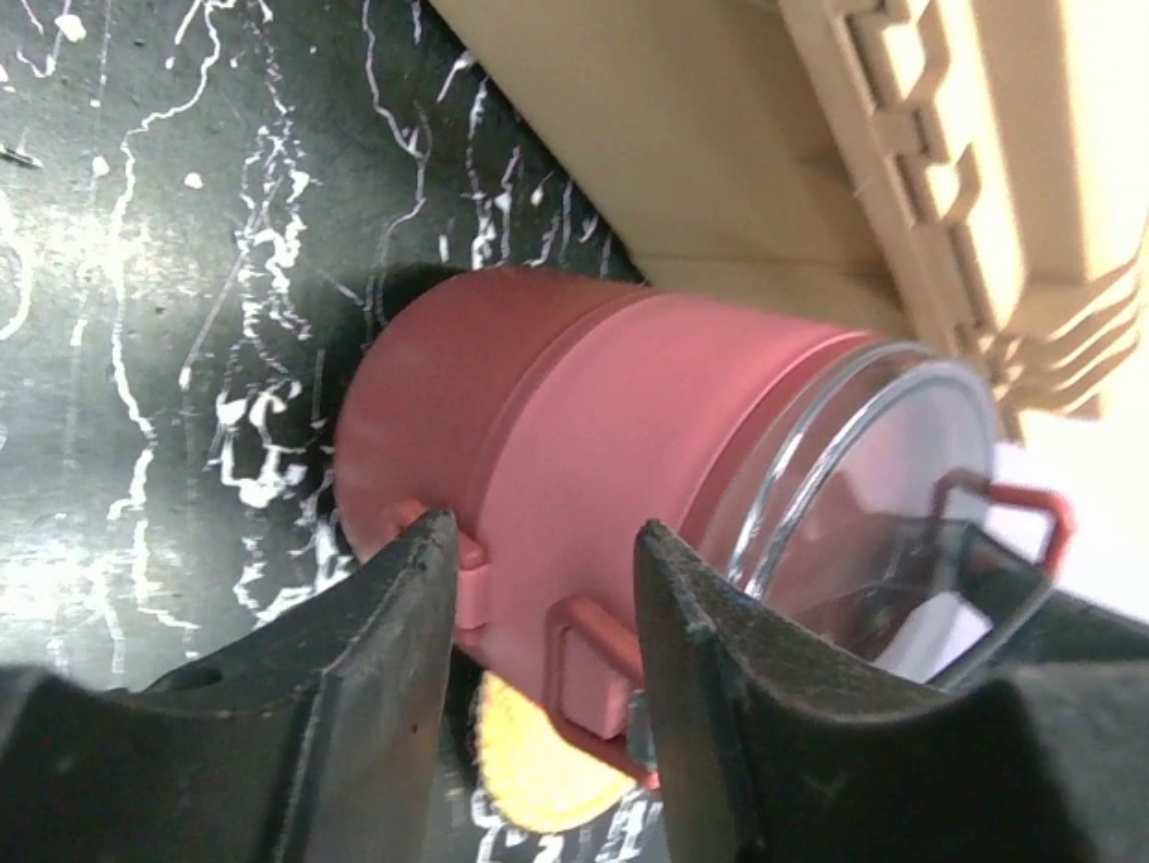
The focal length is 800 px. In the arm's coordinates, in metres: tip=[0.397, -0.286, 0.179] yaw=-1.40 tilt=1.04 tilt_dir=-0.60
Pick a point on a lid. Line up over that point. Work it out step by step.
Lid: at (815, 536)
Spot straight below the gripper: (156, 425)
Gap right in the image ≈ 0.076 m
Gap up in the image ≈ -0.016 m
Image right, in the arm's axes = (cos(yaw), sin(yaw)) = (cos(-1.40), sin(-1.40)) = (0.170, -0.985)
Image up, in the arm's axes = (-sin(yaw), cos(yaw)) = (0.985, 0.170)
Move = gap right · image right + gap up · image up = 0.076 · (0.170, -0.985) + (-0.016) · (0.985, 0.170) = (-0.003, -0.078) m
Target = tip + move = (0.397, -0.286) + (-0.003, -0.078) = (0.394, -0.364) m
Distance to move = √((-0.003)² + (-0.078)²) = 0.078 m
Lined up before moving (within 0.02 m)? 0.078 ≥ 0.02, so no
